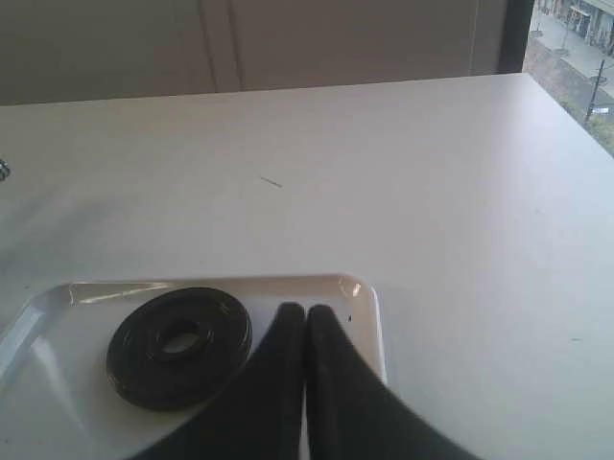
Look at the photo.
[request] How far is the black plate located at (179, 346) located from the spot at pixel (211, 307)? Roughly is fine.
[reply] 3 cm
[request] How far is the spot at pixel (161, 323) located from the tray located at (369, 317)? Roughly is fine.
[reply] 15 cm
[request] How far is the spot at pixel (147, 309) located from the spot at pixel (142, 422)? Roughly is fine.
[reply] 9 cm
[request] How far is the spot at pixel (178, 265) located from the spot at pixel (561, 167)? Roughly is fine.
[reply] 37 cm
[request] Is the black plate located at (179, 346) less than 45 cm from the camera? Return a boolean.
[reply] True
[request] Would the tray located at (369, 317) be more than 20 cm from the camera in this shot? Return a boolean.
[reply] True
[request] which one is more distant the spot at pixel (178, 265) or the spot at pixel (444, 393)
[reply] The spot at pixel (178, 265)
